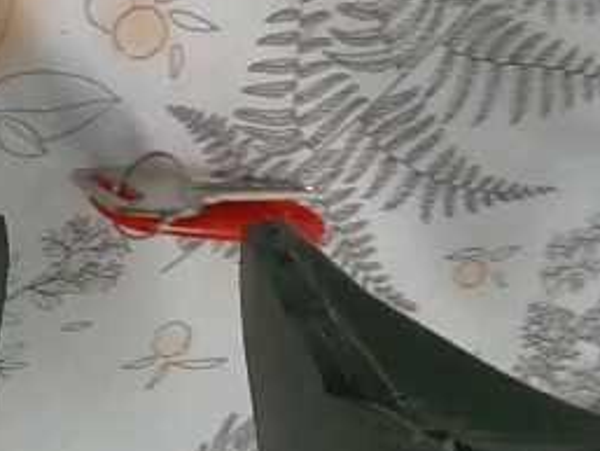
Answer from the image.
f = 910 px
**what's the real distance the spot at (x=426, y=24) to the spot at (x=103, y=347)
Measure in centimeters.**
Approximately 9.7 cm

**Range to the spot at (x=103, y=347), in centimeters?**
Approximately 19.0 cm

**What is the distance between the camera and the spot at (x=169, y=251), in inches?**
Approximately 7.5 in

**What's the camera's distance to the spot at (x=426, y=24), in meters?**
Approximately 0.198 m

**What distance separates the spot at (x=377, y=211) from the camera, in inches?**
Approximately 8.2 in

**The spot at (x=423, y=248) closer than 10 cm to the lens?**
No

